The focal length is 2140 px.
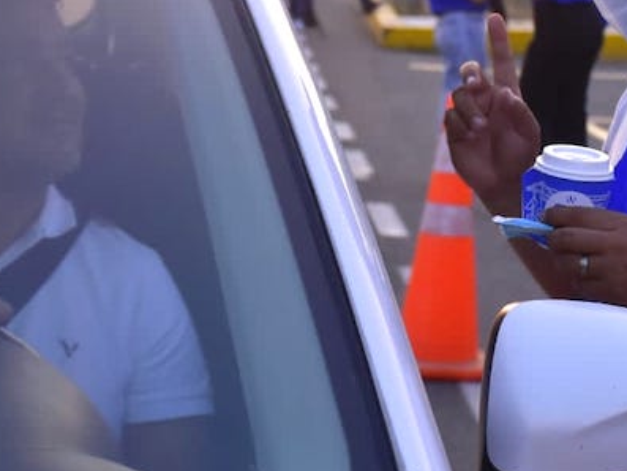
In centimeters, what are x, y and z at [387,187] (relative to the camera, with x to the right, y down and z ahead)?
(41, -27, 1188)

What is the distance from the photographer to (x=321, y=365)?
2071mm

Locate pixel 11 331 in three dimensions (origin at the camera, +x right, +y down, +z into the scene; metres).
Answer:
(-0.30, 0.10, 2.17)

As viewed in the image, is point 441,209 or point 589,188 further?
point 441,209

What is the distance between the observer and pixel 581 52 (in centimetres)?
1139

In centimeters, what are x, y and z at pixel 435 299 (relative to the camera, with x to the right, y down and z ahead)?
(42, 22, 740)

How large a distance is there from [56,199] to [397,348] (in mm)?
413

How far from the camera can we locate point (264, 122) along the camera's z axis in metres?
2.26

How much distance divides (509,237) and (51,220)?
0.59 m

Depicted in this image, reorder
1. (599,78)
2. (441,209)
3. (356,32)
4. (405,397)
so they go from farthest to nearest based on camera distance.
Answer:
(356,32)
(599,78)
(441,209)
(405,397)

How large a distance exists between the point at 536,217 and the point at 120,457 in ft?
2.10

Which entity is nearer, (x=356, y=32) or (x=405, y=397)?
(x=405, y=397)

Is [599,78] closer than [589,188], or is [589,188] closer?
[589,188]

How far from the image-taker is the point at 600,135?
1405 centimetres

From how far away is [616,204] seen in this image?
2635 mm

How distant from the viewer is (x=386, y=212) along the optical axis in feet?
36.1

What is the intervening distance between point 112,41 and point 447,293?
5086 millimetres

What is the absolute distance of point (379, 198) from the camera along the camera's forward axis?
452 inches

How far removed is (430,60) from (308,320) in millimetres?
17672

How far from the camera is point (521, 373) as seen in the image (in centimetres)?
198

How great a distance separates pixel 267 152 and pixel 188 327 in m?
0.20

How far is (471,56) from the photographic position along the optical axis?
1272 cm

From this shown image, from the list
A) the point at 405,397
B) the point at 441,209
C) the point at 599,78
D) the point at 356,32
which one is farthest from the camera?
the point at 356,32
